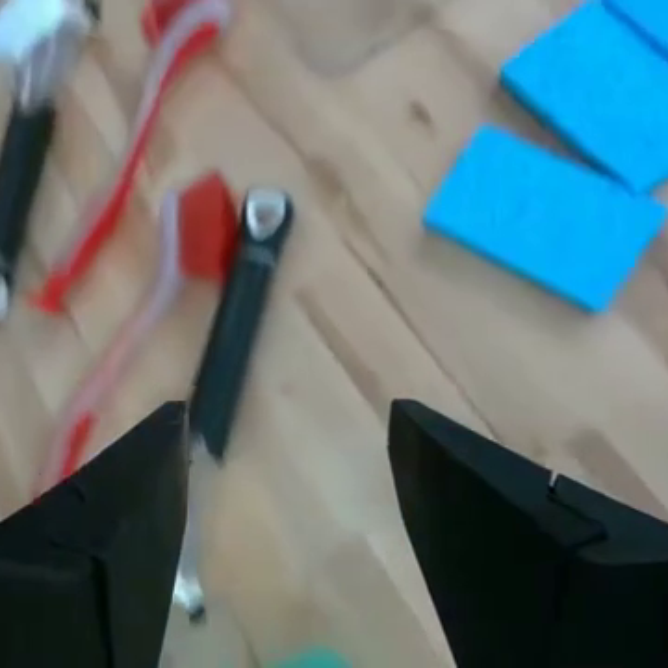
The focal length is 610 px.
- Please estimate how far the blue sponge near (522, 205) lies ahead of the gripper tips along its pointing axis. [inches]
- 9.1 in.
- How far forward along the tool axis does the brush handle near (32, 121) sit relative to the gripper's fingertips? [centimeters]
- 36.2 cm.
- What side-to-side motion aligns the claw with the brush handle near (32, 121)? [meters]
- Left by 0.165 m.
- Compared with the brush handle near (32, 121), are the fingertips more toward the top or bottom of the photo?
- Bottom.
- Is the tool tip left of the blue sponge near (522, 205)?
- Yes.
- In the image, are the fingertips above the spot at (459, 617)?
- Yes.
